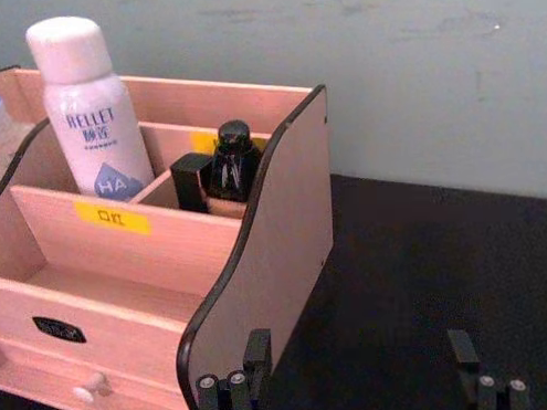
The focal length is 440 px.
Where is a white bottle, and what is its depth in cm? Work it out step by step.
Pixel: (87, 100)
Edge pixels: (52, 123), (127, 93)
Size in pixels = √((127 - 52)² + (123 - 93)²) = 81 px
Real size ≈ 4.2 cm
Depth = focal length · real size / size in pixels = 440 · 4.2 / 81 = 22.8 cm
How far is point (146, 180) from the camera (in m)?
0.274
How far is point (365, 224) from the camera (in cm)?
39.1
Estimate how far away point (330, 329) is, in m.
0.294
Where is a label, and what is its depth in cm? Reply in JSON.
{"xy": [112, 218], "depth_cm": 24.4}
